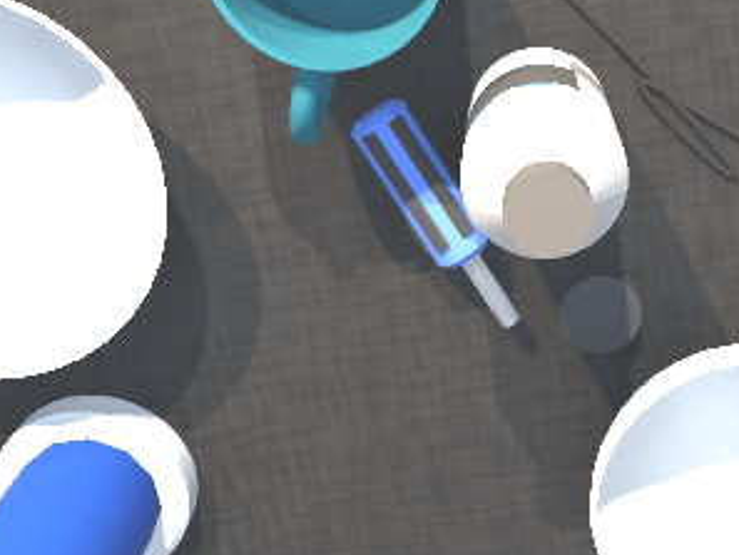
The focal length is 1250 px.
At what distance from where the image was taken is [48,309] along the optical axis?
0.562 metres

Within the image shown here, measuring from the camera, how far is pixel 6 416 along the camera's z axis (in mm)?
608

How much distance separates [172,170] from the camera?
558 mm

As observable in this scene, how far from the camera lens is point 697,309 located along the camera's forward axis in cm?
55.4
